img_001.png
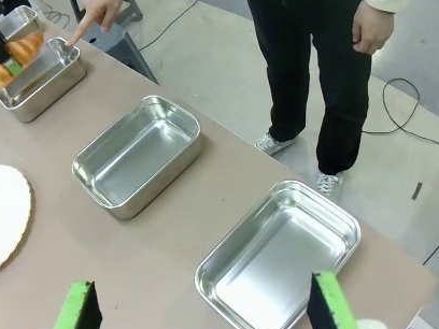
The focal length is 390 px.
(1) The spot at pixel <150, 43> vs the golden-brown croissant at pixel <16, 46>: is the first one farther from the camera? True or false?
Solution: true
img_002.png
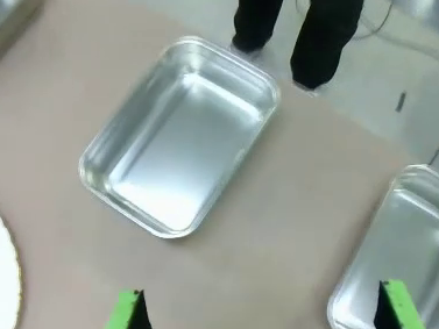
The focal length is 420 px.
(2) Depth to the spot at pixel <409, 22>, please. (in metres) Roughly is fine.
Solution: 1.5m
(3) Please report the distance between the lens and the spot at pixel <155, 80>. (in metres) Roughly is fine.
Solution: 0.4m
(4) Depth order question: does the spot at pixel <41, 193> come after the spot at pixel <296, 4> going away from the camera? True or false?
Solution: false
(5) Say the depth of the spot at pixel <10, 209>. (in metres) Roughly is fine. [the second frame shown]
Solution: 0.4m
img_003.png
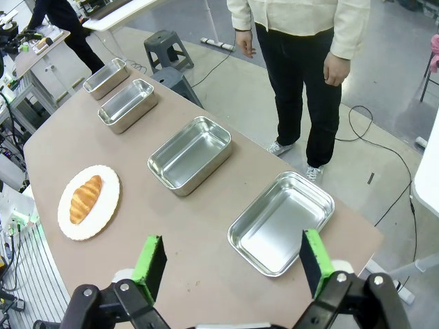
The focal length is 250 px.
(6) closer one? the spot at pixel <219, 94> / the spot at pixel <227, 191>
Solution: the spot at pixel <227, 191>
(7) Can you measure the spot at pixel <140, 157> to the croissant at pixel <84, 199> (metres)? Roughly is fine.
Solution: 0.2m
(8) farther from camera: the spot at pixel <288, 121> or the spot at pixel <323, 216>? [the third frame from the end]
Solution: the spot at pixel <288, 121>
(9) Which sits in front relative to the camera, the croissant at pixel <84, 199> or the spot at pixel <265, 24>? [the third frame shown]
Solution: the croissant at pixel <84, 199>
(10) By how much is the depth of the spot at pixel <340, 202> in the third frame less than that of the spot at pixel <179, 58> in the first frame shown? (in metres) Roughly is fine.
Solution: 1.6m
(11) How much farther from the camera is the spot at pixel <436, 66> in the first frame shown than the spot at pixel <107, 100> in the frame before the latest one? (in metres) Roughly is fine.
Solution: 1.3m
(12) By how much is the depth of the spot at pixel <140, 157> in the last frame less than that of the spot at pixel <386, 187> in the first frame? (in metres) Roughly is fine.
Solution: 0.8m
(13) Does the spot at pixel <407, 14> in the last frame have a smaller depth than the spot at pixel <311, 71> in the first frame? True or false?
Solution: false
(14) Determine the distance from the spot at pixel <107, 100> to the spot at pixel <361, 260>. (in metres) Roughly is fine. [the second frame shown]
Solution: 0.3m
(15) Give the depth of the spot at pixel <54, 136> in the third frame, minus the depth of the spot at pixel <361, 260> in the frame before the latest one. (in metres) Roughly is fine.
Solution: 0.4m
